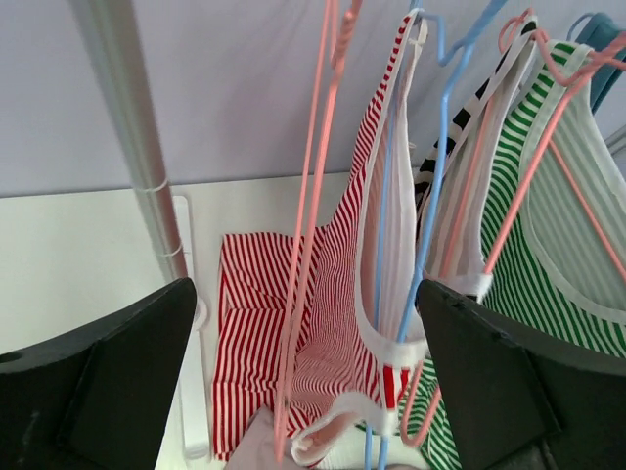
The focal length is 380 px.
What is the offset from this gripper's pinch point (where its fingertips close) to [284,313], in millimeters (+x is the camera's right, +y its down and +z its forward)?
(-42, 89, 403)

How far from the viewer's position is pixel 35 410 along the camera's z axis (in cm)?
6.3

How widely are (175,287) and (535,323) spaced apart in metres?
0.396

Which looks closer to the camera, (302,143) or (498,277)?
(498,277)

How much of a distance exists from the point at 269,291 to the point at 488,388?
19.08 inches

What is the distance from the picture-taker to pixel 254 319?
0.542 m

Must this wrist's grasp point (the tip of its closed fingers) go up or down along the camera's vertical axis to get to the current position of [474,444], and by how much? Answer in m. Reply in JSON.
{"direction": "down", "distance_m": 0.035}

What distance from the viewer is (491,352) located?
0.297 feet

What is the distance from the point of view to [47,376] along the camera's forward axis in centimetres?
6.5

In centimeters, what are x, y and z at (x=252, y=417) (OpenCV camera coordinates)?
(-8.0, 23.2, 49.2)

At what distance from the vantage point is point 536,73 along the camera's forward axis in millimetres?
356

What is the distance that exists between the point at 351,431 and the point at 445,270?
1.108 ft

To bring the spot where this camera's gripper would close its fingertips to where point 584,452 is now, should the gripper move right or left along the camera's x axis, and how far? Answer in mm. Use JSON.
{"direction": "right", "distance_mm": 48}

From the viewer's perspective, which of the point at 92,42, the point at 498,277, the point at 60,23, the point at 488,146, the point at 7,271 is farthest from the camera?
the point at 7,271

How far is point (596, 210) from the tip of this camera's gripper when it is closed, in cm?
30.3

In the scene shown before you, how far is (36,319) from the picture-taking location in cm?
49.6

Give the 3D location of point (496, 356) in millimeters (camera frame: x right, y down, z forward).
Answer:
(42, 28, 88)

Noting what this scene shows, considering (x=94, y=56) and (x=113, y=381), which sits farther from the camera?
(x=94, y=56)

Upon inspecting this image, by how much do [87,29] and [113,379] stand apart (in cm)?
11.8

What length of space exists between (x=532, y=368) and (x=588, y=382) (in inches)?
0.60

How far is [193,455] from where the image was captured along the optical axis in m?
0.452

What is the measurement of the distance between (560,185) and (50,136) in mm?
573

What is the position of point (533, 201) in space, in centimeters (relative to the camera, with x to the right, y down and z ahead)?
(22.4, -3.8, 38.7)

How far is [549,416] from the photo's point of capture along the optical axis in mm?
69

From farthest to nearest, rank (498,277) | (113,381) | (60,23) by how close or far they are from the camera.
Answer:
(498,277) → (60,23) → (113,381)

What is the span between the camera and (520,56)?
1.074 ft

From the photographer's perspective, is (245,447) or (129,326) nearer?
(129,326)
